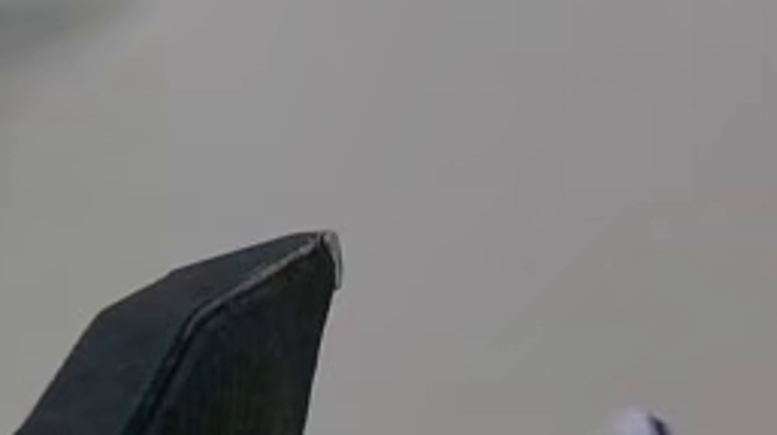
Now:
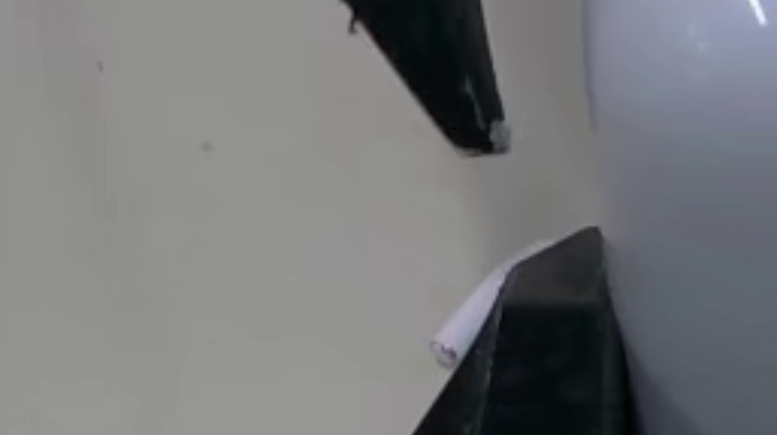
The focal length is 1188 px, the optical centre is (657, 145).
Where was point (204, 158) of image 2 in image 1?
hidden
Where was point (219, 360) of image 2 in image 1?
out of view
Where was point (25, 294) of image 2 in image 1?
out of view
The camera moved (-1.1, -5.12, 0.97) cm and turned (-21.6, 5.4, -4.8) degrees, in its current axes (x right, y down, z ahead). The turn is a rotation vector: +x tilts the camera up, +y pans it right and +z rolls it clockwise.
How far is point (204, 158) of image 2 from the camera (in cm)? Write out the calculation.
Same point in image 1: hidden, so can't triangulate
Depth by eye: about 22.7 cm
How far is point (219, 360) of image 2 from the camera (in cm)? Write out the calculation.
Same point in image 1: out of view, so can't triangulate
Depth by eye: about 20.8 cm
